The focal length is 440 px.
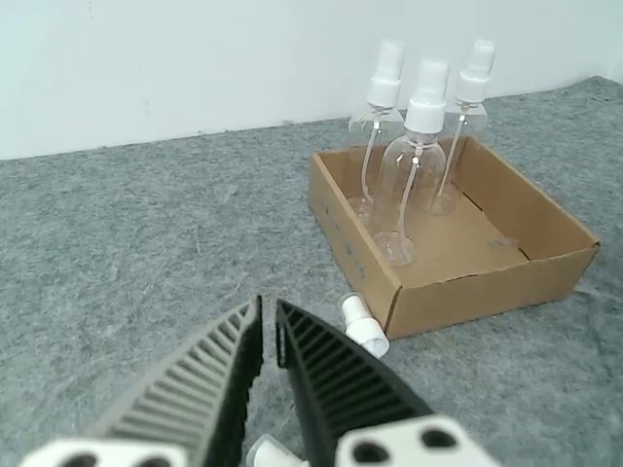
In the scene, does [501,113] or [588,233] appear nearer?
[588,233]

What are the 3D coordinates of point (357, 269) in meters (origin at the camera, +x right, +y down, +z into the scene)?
(0.035, 0.024, 0.318)

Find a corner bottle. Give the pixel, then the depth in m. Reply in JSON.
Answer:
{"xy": [458, 146], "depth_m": 0.406}

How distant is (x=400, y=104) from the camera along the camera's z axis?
584 mm

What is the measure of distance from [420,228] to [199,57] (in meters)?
0.29

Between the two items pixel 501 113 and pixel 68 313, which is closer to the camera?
pixel 68 313

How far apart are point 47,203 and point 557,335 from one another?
0.43 meters

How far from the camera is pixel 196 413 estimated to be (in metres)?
0.08

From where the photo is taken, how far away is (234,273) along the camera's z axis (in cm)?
34.0

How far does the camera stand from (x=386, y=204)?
34.7 centimetres

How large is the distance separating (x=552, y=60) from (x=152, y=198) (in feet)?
1.94

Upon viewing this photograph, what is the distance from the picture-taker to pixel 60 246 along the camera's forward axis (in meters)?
0.35

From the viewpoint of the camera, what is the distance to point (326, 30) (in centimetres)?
49.3

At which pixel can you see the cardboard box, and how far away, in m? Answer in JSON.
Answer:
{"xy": [487, 282], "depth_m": 0.283}

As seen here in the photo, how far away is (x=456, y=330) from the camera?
30.6 centimetres

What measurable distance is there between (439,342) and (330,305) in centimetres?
7.9

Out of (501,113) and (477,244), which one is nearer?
(477,244)

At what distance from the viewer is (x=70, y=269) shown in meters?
0.34

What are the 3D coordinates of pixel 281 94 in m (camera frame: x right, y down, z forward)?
(-0.033, -0.167, 0.520)
